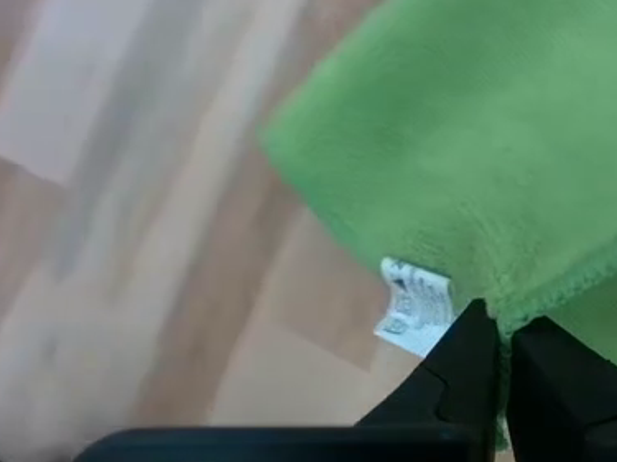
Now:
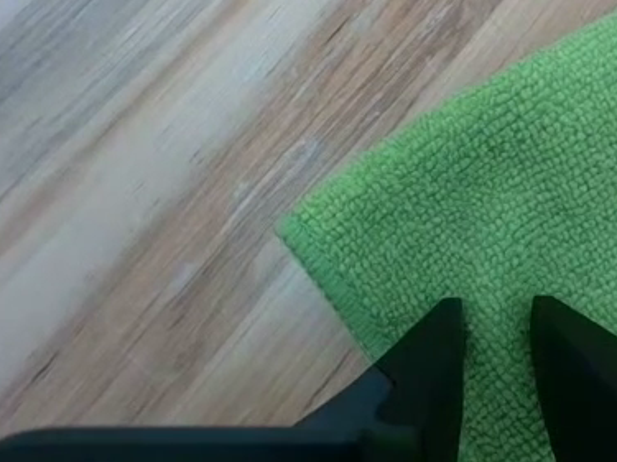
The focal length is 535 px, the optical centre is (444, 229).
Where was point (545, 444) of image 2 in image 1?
moved
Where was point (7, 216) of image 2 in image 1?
[151, 191]
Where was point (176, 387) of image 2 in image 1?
[268, 267]
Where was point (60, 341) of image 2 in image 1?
[199, 255]
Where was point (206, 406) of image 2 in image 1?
[287, 275]
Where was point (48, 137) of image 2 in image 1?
[159, 138]
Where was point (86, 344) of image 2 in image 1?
[213, 254]
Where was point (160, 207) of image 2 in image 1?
[232, 164]
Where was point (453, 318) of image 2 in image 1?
on the gripper
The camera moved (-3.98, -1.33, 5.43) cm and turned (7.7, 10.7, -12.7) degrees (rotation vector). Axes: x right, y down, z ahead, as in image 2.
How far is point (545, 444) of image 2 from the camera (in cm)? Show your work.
Match in image 1: it moved, so can't triangulate
Estimated depth ~ 10.2 cm
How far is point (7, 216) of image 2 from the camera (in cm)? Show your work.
Match in image 1: (151, 191)
Lens distortion: too large to triangulate
Estimated depth ~ 11.2 cm
